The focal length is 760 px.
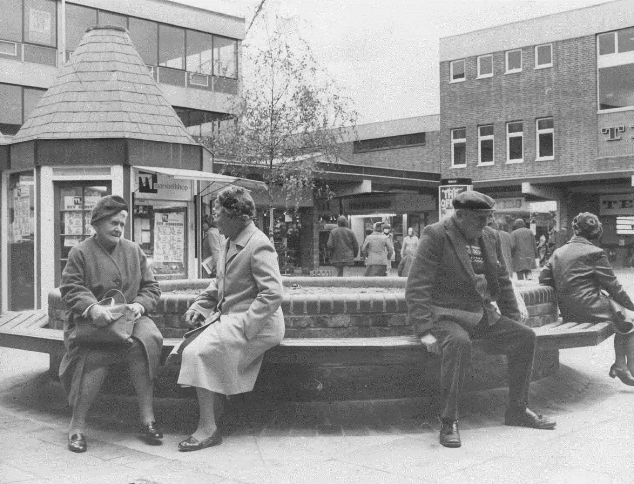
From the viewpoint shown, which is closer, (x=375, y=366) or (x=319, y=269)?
(x=375, y=366)

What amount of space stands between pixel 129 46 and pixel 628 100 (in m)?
22.5

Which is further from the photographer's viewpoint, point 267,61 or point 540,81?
point 540,81

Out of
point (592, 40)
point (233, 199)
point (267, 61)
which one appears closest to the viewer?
point (233, 199)

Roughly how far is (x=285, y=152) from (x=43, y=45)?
498 inches

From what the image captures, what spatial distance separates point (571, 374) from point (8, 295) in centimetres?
969

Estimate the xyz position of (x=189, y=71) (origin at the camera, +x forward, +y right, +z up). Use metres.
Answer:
(33.53, -5.67, 7.57)

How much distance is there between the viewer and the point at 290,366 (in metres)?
5.56

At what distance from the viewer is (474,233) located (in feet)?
16.8

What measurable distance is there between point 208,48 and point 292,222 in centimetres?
948

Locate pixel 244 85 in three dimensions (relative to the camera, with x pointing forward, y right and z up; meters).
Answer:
(22.62, -2.18, 4.69)

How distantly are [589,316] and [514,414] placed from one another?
5.83ft

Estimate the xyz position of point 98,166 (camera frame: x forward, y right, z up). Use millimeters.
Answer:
(12336, -3573, 1233)

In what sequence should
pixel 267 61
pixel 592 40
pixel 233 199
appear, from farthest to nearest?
1. pixel 592 40
2. pixel 267 61
3. pixel 233 199

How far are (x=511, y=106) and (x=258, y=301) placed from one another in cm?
3036

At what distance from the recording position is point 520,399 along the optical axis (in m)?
5.24

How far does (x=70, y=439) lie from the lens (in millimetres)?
4895

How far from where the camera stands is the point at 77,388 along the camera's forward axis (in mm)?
5004

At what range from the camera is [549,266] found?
7.11m

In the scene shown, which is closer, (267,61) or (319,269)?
(267,61)

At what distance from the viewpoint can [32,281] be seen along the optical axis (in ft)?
41.4

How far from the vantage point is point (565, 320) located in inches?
271

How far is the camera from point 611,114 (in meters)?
30.0
